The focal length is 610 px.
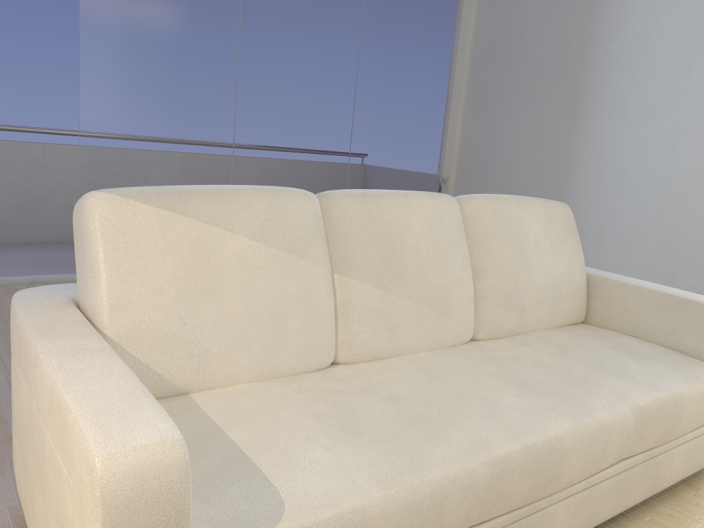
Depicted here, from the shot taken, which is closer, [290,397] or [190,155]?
[290,397]

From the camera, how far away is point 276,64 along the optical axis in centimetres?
425

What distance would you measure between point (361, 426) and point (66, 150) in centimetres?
408

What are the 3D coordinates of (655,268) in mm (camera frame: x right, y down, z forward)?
(2016, 30, 4049)

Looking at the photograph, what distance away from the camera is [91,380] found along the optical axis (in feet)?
3.31

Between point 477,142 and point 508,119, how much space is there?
14.1 inches

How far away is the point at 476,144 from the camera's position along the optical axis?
17.2ft

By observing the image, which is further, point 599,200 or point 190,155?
point 599,200

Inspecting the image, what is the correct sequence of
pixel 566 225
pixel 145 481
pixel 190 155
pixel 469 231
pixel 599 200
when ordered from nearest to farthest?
pixel 145 481
pixel 469 231
pixel 566 225
pixel 190 155
pixel 599 200

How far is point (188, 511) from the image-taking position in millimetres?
876

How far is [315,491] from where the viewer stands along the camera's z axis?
1096 mm

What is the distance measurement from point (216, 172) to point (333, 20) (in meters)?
1.43

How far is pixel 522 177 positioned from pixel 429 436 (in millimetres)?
3867

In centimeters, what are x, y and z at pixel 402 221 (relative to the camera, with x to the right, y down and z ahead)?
(16, -13, 187)

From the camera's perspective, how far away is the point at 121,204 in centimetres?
139

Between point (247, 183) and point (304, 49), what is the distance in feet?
3.43

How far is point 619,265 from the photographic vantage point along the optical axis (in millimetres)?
4255

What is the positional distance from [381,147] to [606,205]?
1.77 m

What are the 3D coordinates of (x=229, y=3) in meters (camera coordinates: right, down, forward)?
(-0.79, -1.69, 3.97)

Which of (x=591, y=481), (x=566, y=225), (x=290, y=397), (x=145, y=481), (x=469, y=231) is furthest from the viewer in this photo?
(x=566, y=225)

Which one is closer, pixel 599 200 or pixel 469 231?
pixel 469 231

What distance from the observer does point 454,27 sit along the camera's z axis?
16.9 feet

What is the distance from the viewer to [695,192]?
3.83m
